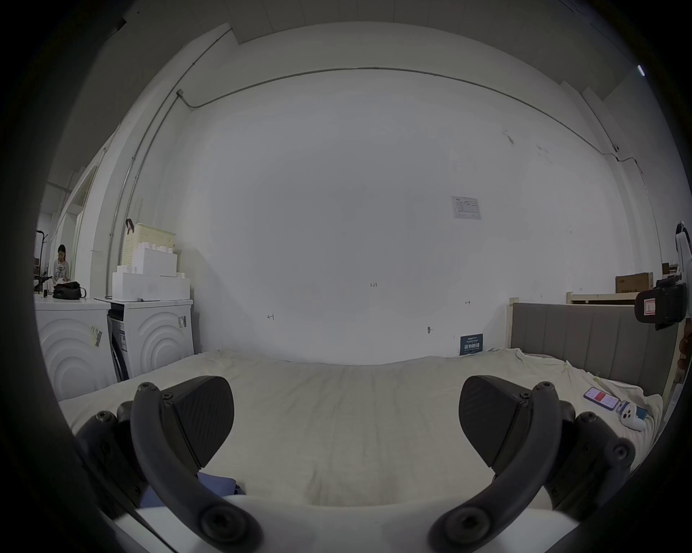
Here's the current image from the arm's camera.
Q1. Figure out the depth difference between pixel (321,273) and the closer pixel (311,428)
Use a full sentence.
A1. Pixel (321,273) is farther from the camera than pixel (311,428) by 0.73 m.

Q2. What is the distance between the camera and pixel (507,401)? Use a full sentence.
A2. By my estimate, pixel (507,401) is 0.05 m from the camera.

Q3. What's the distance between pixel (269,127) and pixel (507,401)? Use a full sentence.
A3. As the crow flies, pixel (269,127) to pixel (507,401) is 1.97 m.

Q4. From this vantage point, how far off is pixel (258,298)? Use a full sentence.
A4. Looking through the camera, pixel (258,298) is about 1.23 m away.

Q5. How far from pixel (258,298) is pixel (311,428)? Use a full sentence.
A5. The actual distance between pixel (311,428) and pixel (258,298) is close to 0.93 m.

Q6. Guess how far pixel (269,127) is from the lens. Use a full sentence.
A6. The z-distance from the camera to pixel (269,127) is 1.34 m.

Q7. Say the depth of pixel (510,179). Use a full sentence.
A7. The depth of pixel (510,179) is 1.17 m.

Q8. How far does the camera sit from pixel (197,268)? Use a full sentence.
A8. From the lens, pixel (197,268) is about 1.29 m away.

